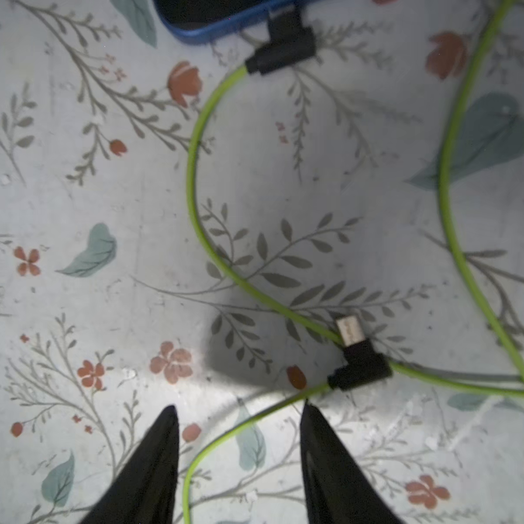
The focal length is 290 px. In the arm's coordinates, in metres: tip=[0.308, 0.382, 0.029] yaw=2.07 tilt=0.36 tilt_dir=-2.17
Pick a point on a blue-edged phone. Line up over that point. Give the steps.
Blue-edged phone: pixel (200, 20)
Spot straight below the gripper: (253, 394)
Gap right in the image ≈ -0.015 m
Gap up in the image ≈ 0.114 m
Image right, in the arm's axes = (cos(yaw), sin(yaw)) = (cos(2.07), sin(2.07)) = (-0.479, 0.878)
Image up, in the arm's axes = (-sin(yaw), cos(yaw)) = (-0.878, -0.479)
Move = gap right × image right + gap up × image up = -0.015 × (-0.479, 0.878) + 0.114 × (-0.878, -0.479) = (-0.093, -0.068) m
New position = tip + move = (0.308, 0.382) + (-0.093, -0.068) = (0.215, 0.314) m
Distance to move = √((-0.093)² + (-0.068)²) = 0.115 m
Lined up already (within 0.02 m)? 0.115 ≥ 0.02, so no
